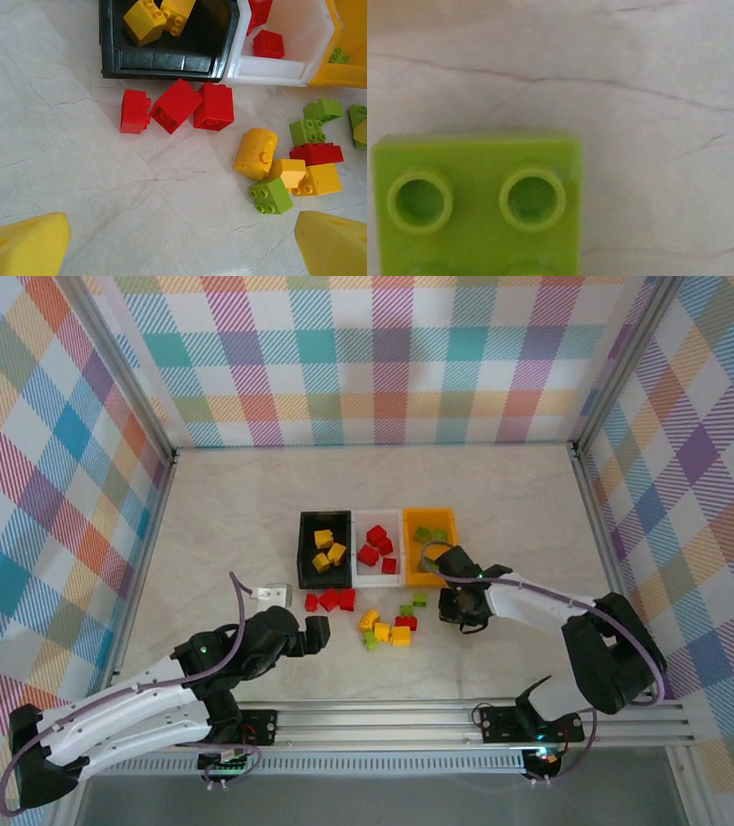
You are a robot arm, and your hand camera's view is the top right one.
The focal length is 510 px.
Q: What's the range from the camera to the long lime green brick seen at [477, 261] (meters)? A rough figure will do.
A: 0.07 m
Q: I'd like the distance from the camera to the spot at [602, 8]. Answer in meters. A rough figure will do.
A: 0.09 m
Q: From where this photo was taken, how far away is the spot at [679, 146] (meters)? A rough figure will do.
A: 0.09 m
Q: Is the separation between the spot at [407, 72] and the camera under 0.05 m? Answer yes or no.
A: no
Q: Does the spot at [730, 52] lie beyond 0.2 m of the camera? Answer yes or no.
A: no
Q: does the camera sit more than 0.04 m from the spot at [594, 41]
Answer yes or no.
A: yes
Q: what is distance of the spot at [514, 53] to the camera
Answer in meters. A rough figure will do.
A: 0.09 m
